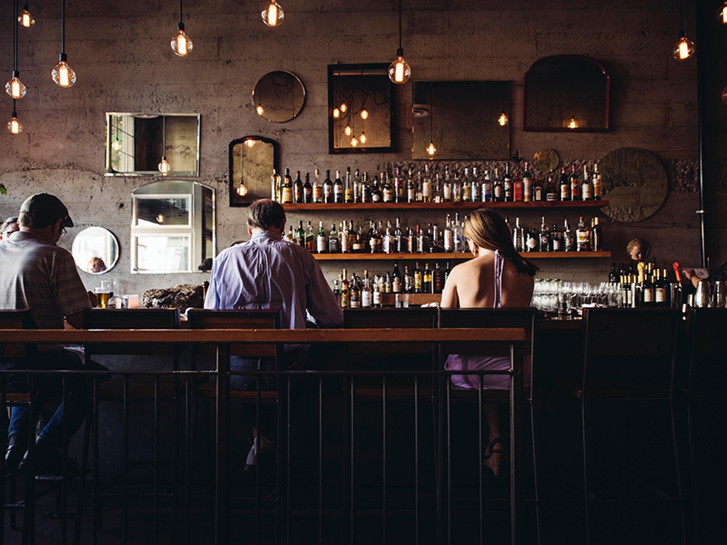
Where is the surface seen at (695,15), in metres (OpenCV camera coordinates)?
(3.29, -2.55, 5.04)

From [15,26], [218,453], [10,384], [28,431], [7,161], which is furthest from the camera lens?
[7,161]

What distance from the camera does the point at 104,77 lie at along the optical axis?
5.19 m

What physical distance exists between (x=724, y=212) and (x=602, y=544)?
13.8ft

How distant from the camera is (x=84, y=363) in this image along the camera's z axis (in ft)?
7.12

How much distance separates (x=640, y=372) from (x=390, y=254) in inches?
97.0

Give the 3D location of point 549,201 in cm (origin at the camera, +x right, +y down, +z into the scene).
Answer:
(172, -66, 467)

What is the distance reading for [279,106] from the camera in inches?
201

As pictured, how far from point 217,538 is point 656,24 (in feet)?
19.2

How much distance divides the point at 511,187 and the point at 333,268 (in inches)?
75.6

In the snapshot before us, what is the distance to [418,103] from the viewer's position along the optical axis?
506cm

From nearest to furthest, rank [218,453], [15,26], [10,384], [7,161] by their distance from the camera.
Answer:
[218,453] < [10,384] < [15,26] < [7,161]

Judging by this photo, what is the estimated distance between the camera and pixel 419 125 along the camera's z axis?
5.05 m

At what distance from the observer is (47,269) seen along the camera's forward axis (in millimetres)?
2348

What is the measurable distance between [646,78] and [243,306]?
186 inches

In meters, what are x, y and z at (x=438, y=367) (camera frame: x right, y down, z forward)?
(0.30, 0.37, 1.99)

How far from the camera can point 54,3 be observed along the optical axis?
5247 millimetres

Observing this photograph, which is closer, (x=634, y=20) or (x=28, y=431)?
(x=28, y=431)

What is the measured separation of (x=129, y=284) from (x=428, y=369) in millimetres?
3833

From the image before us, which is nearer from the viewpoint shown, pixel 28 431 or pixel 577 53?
pixel 28 431

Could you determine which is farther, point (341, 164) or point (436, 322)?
point (341, 164)

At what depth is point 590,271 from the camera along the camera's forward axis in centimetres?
508

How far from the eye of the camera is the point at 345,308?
6.94ft
